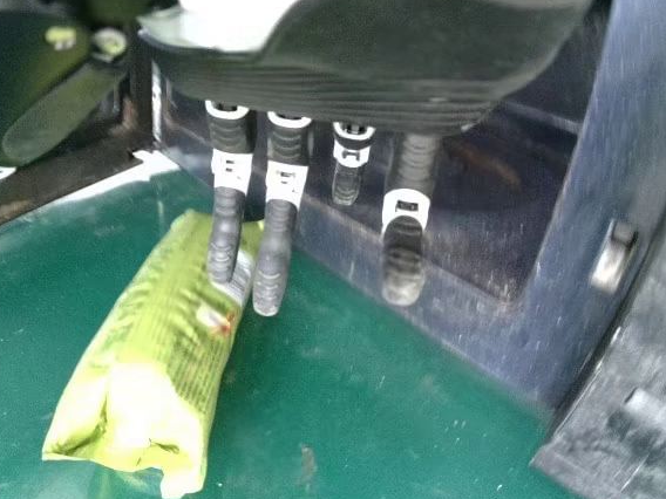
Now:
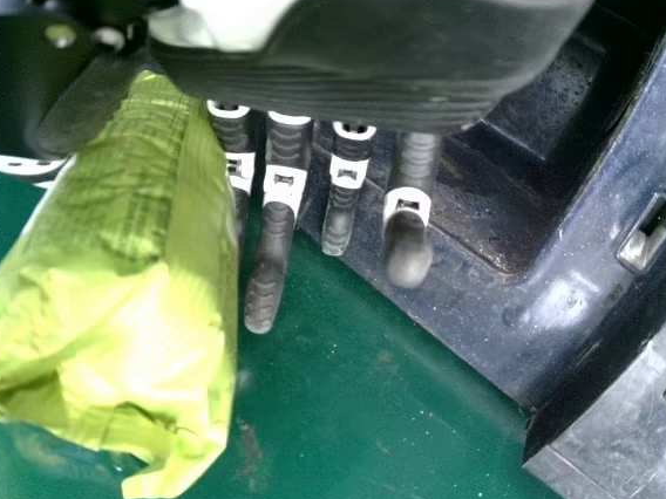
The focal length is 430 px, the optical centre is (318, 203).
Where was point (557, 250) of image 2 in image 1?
[540, 278]
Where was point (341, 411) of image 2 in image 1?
[383, 429]
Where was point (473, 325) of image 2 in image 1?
[491, 346]
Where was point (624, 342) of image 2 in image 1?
[596, 356]
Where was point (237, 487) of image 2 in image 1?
[299, 489]
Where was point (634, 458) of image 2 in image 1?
[616, 455]
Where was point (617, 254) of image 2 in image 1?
[590, 276]
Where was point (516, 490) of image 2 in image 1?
[537, 481]
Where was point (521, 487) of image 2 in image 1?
[543, 479]
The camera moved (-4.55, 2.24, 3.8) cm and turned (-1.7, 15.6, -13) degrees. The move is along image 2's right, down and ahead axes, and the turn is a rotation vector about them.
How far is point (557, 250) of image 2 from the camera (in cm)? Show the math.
Match in image 1: (540, 278)
Lens distortion: too large to triangulate
Estimated depth: about 12.8 cm
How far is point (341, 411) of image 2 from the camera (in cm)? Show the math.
Match in image 1: (383, 429)
Lens distortion: too large to triangulate
Estimated depth: about 12.4 cm
